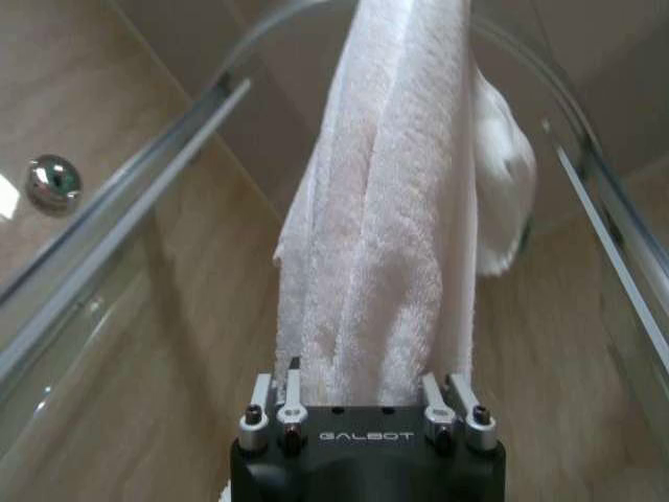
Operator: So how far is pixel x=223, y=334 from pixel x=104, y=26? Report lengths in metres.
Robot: 0.727 metres.
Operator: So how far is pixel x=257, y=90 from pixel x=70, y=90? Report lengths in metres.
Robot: 0.463 metres.
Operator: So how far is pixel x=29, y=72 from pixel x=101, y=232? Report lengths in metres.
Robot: 0.662 metres.
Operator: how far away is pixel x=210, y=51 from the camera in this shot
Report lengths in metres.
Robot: 1.005 metres.
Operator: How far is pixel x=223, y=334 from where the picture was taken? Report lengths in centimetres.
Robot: 91.6 centimetres.
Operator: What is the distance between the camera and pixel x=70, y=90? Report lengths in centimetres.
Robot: 81.1 centimetres.
